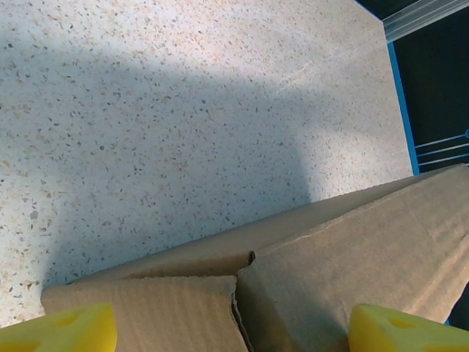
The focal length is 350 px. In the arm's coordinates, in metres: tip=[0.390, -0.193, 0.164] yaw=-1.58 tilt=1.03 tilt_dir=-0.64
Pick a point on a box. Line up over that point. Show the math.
Box: pixel (232, 318)
Where the gripper would land: (216, 320)
Offset right in the picture ≈ 0.001 m
Offset up in the picture ≈ 0.000 m
Picture right, in the arm's axes = (cos(yaw), sin(yaw)) = (cos(-1.58), sin(-1.58)) = (-0.009, -1.000)
Picture up, in the arm's axes = (-sin(yaw), cos(yaw)) = (1.000, -0.009)
Move = offset right × picture right + offset up × picture up = 0.001 × (-0.009, -1.000) + 0.000 × (1.000, -0.009) = (0.000, -0.001) m
Goal = tip + move = (0.390, -0.193) + (0.000, -0.001) = (0.390, -0.194) m
Length of the move = √(0.000² + (-0.001)²) = 0.001 m
Lined up already (within 0.02 m)? 0.001 < 0.02, so yes
